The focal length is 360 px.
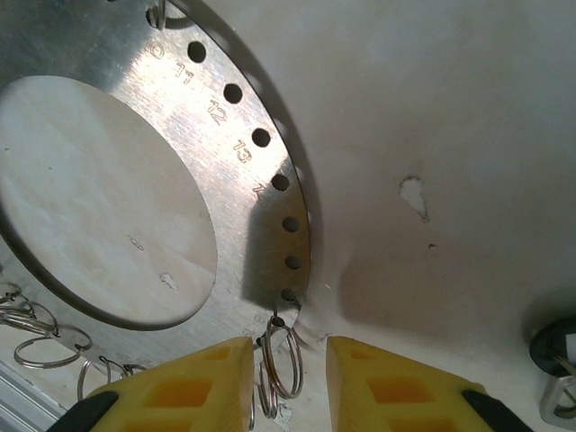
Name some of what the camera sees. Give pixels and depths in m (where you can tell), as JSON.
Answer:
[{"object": "key", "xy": [553, 352], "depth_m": 0.084}, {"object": "keyring", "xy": [296, 367]}]

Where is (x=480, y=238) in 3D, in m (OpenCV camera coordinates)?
(0.044, 0.004, 0.082)

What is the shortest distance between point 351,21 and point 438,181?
38 millimetres

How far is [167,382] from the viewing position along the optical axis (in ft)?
0.23

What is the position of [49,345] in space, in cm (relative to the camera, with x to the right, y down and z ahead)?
(-10.6, 5.6, 15.6)

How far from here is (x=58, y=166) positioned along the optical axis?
4.27 inches

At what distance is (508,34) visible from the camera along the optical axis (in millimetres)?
64

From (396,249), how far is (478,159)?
0.03 metres

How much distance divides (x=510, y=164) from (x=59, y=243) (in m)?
0.14

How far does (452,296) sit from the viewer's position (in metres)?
0.09

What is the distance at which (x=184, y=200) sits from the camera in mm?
101

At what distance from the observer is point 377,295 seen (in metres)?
0.10

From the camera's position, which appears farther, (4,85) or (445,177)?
(4,85)

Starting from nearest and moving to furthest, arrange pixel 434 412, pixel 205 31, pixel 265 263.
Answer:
pixel 434 412 → pixel 205 31 → pixel 265 263

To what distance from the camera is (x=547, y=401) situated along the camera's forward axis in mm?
94

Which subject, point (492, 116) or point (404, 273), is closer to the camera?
point (492, 116)

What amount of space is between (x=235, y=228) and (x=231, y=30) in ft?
0.16

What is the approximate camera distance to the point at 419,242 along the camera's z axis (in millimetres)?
86
